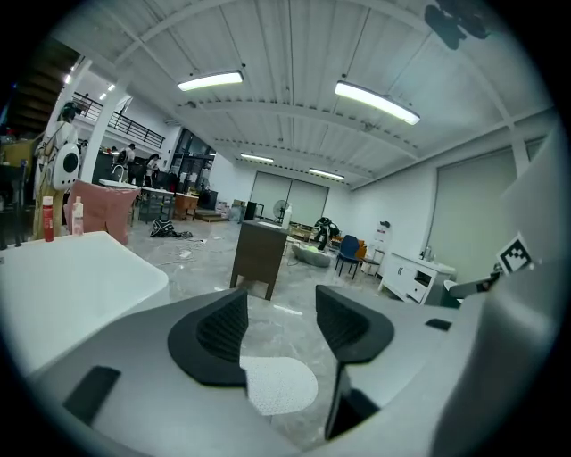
Question: Is the separation between pixel (393, 239) and the camera under 4.1 m?
(A) Yes
(B) No
Answer: A

Question: Let me know the depth of pixel (405, 259).
(A) 0.4 m
(B) 1.7 m
(C) 0.9 m
(D) 3.2 m
Answer: B

Question: What's the range from the camera to pixel (232, 219)?
(A) 7.9 m
(B) 5.6 m
(C) 3.9 m
(D) 2.8 m
Answer: B

Question: Which one is more in the foreground, pixel (252, 274) or pixel (232, 119)?
(A) pixel (232, 119)
(B) pixel (252, 274)
Answer: B

Question: the depth at pixel (220, 187)?
(A) 5.2 m
(B) 9.2 m
Answer: A

Question: For this image, determine the depth of pixel (206, 222).
(A) 2.0 m
(B) 0.9 m
(C) 4.1 m
(D) 8.6 m
Answer: C

